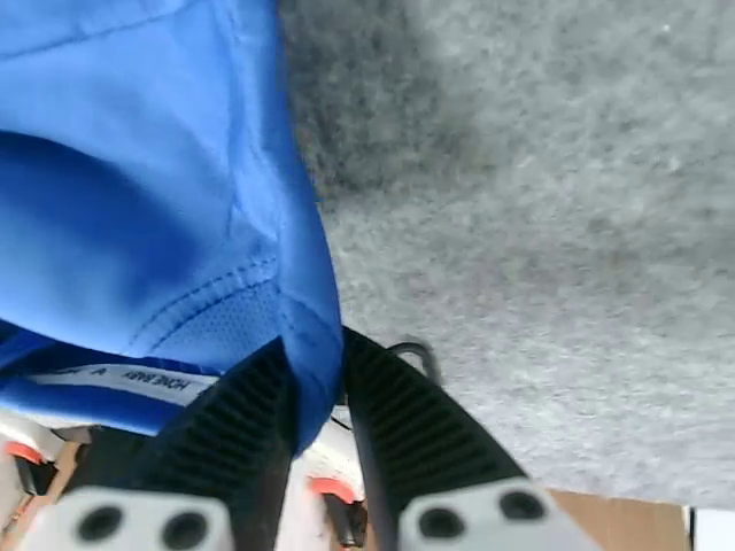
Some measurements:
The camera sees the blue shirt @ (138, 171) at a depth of 5.6 inches.
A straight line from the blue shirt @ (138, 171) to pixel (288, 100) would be 1.9 inches long.
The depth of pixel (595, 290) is 5.9 inches.
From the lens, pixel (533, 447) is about 8.9 inches away.
